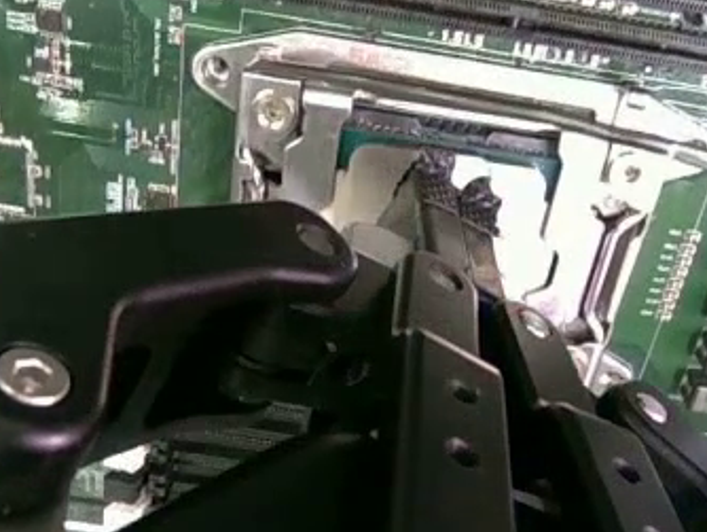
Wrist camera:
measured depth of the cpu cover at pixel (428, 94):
15.9 cm
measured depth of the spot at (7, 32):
16.3 cm
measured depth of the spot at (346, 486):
8.2 cm
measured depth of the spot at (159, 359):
9.5 cm
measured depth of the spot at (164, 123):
16.9 cm
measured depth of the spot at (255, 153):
16.6 cm
